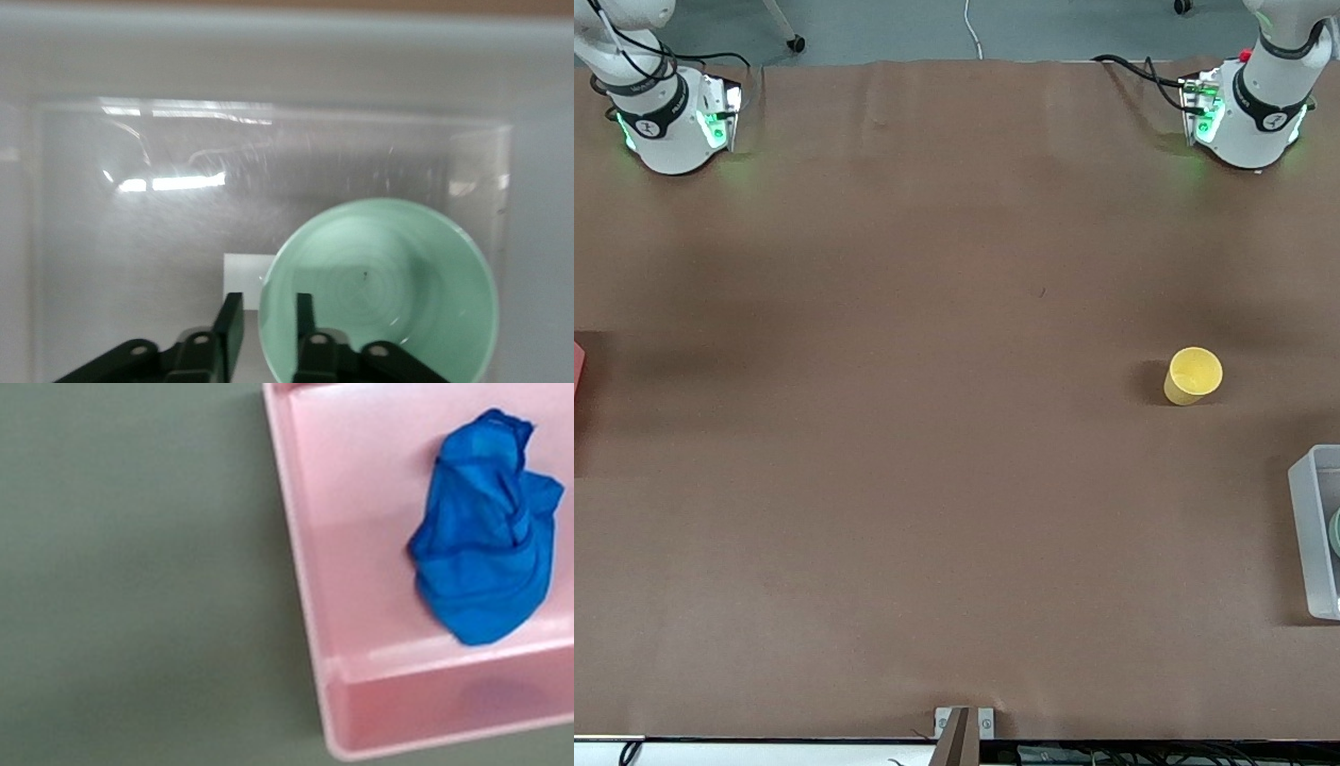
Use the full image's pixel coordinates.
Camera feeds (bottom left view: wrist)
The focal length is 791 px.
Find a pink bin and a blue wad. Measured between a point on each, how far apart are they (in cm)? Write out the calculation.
Pink bin: pixel (563, 707), depth ~ 49.3 cm
Blue wad: pixel (487, 535), depth ~ 53.0 cm
Gap across the image ~ 11.5 cm
Depth gap = 53.0 - 49.3 = 3.7 cm
Straight-line distance = sqrt(gap across the image**2 + depth gap**2) = sqrt(11.5**2 + 3.7**2) = 12.1 cm
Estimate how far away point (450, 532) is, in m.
0.538
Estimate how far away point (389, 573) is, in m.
0.561
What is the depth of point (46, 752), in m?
0.575
